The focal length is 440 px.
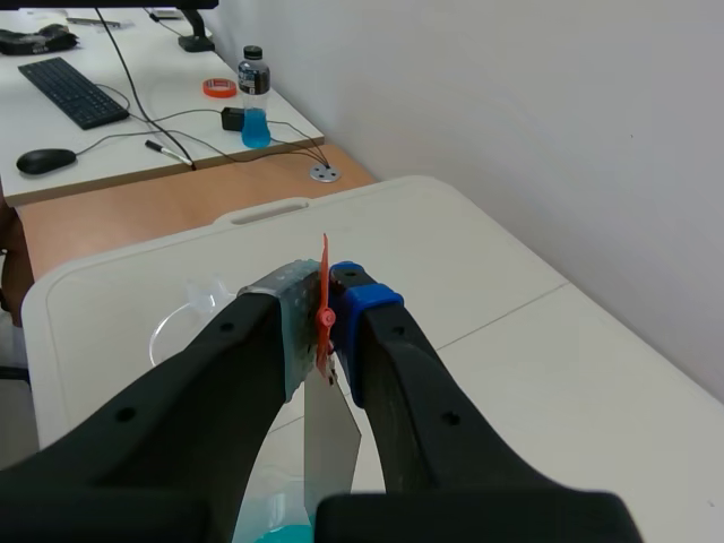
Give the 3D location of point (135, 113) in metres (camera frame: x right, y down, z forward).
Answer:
(-0.591, -0.394, 1.110)

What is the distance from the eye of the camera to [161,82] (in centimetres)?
126.0

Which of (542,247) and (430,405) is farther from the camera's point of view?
(542,247)

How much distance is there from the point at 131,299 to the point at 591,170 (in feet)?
1.972

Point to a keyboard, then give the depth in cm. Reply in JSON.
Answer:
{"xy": [72, 92], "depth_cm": 112.2}

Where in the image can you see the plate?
(332, 446)

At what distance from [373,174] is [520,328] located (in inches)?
26.23

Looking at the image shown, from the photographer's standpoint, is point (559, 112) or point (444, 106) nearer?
point (559, 112)

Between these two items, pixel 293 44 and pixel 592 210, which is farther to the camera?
pixel 293 44

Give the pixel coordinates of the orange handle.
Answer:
(325, 308)

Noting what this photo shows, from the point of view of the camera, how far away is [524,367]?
0.441 m

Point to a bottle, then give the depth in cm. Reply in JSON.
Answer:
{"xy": [252, 98], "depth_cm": 100.2}

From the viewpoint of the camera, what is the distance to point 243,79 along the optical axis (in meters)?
0.963

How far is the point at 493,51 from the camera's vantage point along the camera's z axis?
68.5cm

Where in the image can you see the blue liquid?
[292,534]

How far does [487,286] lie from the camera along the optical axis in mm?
517

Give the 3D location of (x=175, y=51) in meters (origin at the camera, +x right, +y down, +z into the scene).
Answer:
(-0.629, -0.711, 1.430)

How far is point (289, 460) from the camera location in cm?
34.3

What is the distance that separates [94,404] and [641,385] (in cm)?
50.8

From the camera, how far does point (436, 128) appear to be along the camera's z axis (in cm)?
84.2

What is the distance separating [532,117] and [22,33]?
59.96 inches

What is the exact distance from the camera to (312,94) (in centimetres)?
117.0
